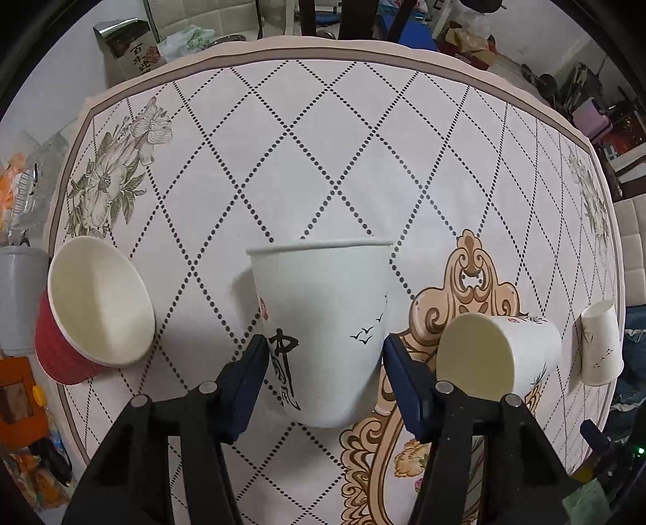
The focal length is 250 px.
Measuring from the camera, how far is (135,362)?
14.8 centimetres

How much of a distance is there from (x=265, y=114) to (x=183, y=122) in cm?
8.0

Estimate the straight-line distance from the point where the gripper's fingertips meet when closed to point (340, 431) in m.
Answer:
0.08

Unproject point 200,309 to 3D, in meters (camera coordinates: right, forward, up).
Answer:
(-0.087, 0.156, -0.025)

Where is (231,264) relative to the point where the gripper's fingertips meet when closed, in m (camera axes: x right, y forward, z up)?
(-0.063, 0.030, 0.041)

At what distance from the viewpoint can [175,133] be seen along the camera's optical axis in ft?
0.55

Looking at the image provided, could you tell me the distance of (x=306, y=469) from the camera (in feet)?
0.49

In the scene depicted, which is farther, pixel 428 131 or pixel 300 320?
pixel 428 131

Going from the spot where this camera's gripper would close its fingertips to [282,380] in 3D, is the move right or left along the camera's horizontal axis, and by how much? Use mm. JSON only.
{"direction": "left", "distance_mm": 19}

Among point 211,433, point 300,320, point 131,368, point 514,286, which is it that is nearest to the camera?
point 211,433

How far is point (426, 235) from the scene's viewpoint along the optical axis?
172 millimetres

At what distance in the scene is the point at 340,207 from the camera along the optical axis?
169 millimetres

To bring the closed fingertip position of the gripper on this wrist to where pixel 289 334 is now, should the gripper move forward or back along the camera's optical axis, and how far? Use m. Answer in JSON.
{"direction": "back", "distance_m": 0.038}

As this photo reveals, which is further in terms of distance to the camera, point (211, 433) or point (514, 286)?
point (514, 286)

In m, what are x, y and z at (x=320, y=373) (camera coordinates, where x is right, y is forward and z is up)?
(-0.002, 0.093, -0.040)

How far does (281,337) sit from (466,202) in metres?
0.18

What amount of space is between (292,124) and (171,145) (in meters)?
0.11

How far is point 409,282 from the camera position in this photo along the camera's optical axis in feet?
0.55

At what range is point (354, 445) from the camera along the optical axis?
15.4 cm

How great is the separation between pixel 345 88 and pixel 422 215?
0.450 ft

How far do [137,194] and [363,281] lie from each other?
201 mm

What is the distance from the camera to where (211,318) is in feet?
0.51

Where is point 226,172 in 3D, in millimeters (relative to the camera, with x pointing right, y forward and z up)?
(-74, 167, 77)

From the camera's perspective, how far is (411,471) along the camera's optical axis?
0.502 ft

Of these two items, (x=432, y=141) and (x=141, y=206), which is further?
(x=432, y=141)

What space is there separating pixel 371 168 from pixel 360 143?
24 millimetres

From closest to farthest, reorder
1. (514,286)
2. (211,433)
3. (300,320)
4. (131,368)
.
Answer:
(211,433) → (300,320) → (131,368) → (514,286)
